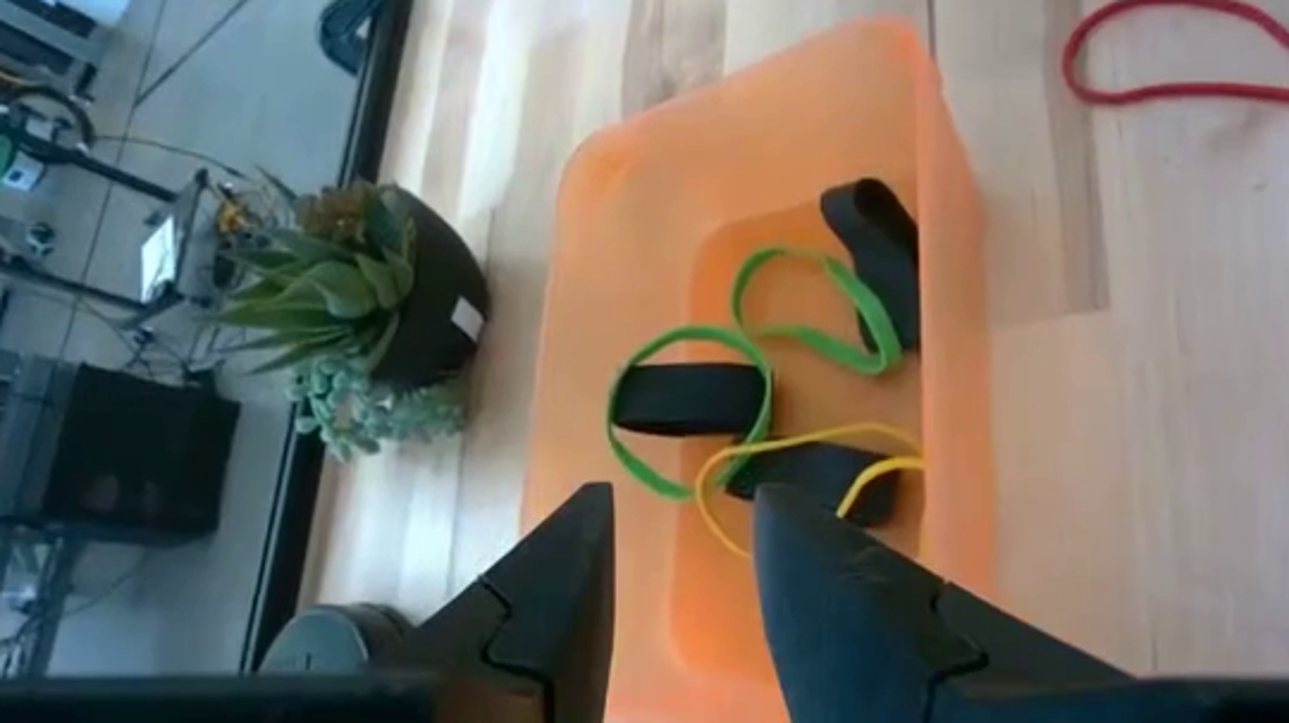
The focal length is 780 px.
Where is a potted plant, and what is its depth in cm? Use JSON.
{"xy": [361, 294], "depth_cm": 31.4}
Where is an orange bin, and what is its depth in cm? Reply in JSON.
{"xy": [695, 182], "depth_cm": 28.0}
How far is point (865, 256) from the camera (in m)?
0.24
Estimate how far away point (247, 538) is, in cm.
229.3
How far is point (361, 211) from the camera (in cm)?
33.1
